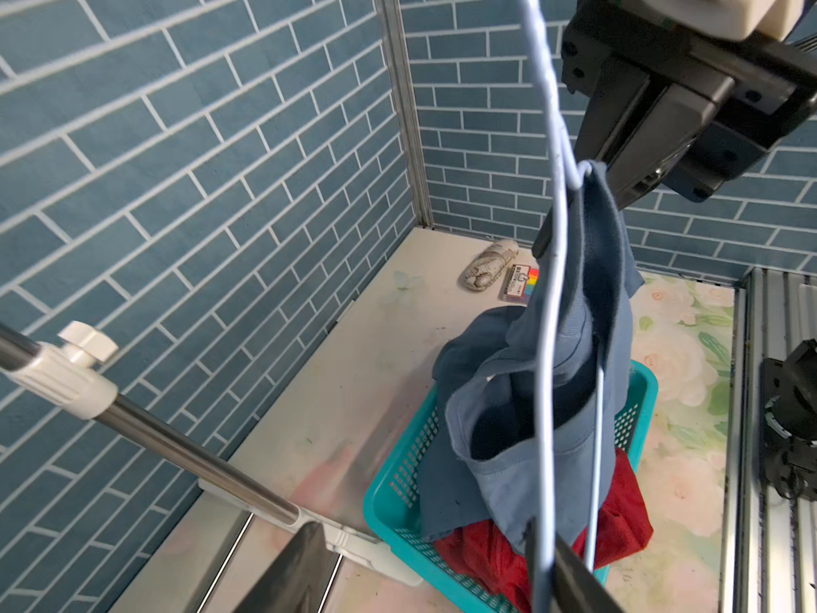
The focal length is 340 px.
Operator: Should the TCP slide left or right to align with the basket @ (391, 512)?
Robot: Left
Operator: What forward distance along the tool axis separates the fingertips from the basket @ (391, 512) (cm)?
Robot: About 22.8 centimeters
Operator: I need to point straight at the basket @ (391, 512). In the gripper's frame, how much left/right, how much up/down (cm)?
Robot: Left 4.0 centimeters, down 30.3 centimeters
